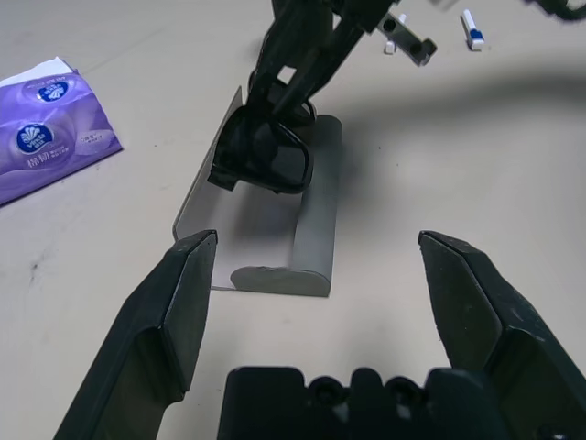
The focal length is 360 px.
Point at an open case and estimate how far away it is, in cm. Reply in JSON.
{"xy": [276, 211], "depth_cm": 25.1}
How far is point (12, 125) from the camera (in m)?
0.27
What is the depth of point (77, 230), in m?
0.27
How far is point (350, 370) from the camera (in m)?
0.17
